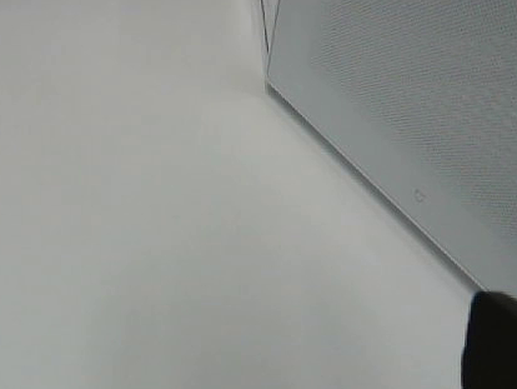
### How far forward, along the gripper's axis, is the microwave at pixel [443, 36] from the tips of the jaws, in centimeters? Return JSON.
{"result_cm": 25.3}

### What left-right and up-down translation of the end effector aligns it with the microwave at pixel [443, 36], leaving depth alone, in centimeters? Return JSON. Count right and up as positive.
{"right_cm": 13.1, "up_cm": 2.3}

